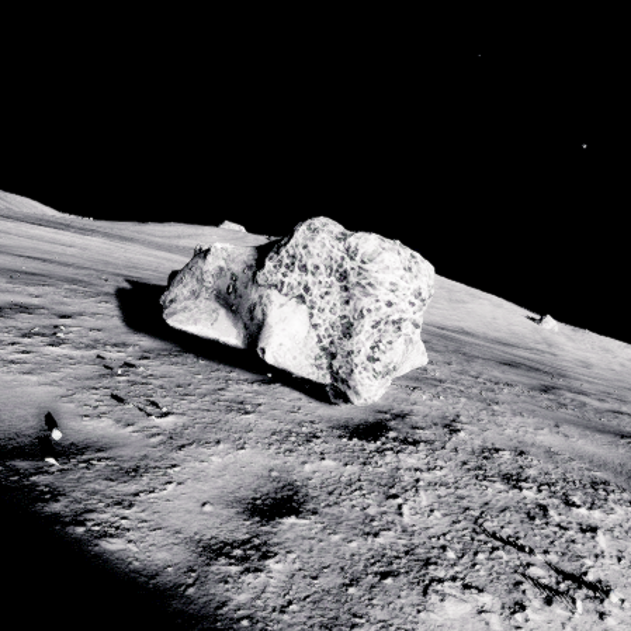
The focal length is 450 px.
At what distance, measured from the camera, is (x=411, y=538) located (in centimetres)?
205

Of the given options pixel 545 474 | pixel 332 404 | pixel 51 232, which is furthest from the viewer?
pixel 51 232

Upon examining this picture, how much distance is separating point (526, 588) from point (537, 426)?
2.80m

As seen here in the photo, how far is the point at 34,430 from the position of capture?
7.62ft

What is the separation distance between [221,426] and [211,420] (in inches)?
4.0

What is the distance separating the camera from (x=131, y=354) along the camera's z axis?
4054 mm

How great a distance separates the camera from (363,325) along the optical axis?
10.2ft

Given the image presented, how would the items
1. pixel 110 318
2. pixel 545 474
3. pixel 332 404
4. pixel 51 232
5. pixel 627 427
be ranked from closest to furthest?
1. pixel 545 474
2. pixel 332 404
3. pixel 110 318
4. pixel 627 427
5. pixel 51 232

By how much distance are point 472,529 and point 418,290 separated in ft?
5.19

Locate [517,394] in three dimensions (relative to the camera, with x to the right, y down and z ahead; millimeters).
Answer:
(2808, 1109, 6340)

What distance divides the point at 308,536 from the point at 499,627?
774 millimetres

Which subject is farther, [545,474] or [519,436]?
[519,436]

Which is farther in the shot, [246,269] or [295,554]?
[246,269]

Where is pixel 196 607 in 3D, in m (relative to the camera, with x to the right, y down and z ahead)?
(-0.39, 0.94, 1.40)

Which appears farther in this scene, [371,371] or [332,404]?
[332,404]

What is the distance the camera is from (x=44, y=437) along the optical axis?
2266mm

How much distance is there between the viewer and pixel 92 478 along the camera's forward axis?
6.49ft

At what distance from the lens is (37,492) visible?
1803 mm

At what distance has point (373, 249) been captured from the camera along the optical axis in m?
3.17

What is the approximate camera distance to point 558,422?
4.75m

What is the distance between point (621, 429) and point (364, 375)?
3923mm

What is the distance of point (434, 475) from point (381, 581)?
1.16 m

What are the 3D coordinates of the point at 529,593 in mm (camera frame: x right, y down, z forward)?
(876, 1148, 1846)
